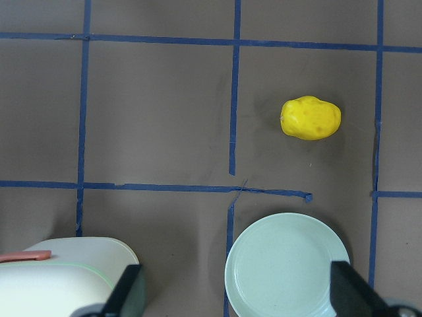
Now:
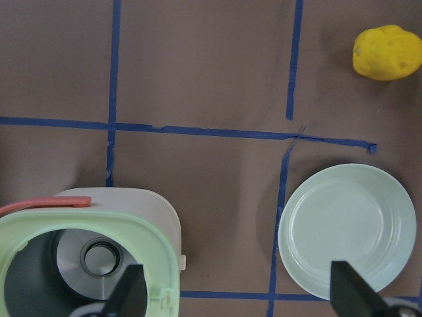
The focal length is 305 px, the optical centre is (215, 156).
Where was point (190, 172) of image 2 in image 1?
[148, 223]
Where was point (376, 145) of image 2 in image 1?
[311, 194]
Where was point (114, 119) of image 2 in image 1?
[82, 180]
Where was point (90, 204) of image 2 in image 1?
[51, 256]
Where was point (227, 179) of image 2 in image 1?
[180, 228]
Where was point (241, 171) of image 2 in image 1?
[192, 220]
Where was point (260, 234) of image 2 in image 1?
[211, 276]
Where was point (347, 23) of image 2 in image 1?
[277, 92]
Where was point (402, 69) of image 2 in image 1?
[320, 132]
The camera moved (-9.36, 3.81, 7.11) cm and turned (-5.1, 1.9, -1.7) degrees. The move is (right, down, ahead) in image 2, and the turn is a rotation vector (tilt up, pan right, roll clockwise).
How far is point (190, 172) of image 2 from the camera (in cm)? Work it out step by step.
In image 1: (148, 223)
Lens distortion: small
Corrected for the turn = (148, 223) rotated by (5.1, -1.9, 1.7) degrees = (137, 193)
Parallax in x = 137 - 190 = -53 px
Pixels from centre = 137 - 215 = -78 px
Depth = (focal length * move right - pixels from centre * move ahead) / parallax = (305 * (-9.36) - (-78) * 7.11) / (-53) = (-2854.8 - (-554.58)) / (-53) = -2300.22 / (-53) = 43.4 cm
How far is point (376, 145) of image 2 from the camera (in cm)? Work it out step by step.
In image 1: (311, 194)
Lens distortion: small
Corrected for the turn = (311, 194) rotated by (5.1, -1.9, 1.7) degrees = (299, 169)
Parallax in x = 299 - 376 = -77 px
Pixels from centre = 299 - 215 = 84 px
Depth = (focal length * move right - pixels from centre * move ahead) / parallax = (305 * (-9.36) - 84 * 7.11) / (-77) = (-2854.8 - 597.24) / (-77) = -3452.04 / (-77) = 44.8 cm
